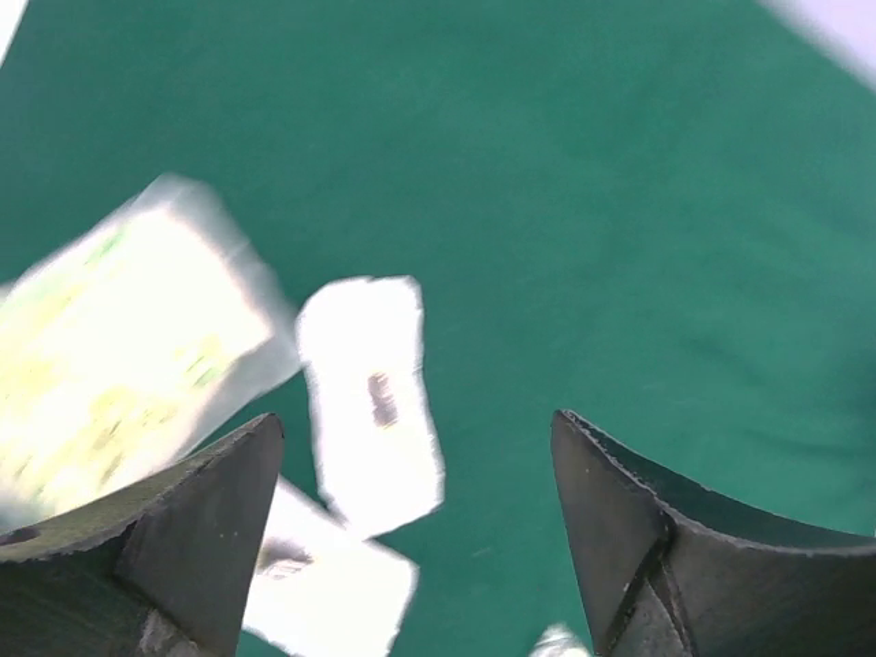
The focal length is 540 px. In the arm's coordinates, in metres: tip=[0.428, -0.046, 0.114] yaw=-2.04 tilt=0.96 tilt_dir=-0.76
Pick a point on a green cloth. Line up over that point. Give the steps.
Green cloth: at (622, 190)
Spot straight below the gripper: (342, 401)
Offset right in the picture ≈ 0.163 m
Offset up in the picture ≈ 0.118 m
Picture right, in the arm's axes = (cos(yaw), sin(yaw)) = (cos(-2.04), sin(-2.04)) = (-0.452, -0.892)
Picture up, in the arm's axes = (-sin(yaw), cos(yaw)) = (0.892, -0.452)
Move = offset right × picture right + offset up × picture up = 0.163 × (-0.452, -0.892) + 0.118 × (0.892, -0.452) = (0.032, -0.199) m
Target = tip + move = (0.428, -0.046) + (0.032, -0.199) = (0.460, -0.245) m
Length of the move = √(0.032² + (-0.199)²) = 0.202 m
Lined up to begin with (within 0.02 m)? 0.202 ≥ 0.02, so no
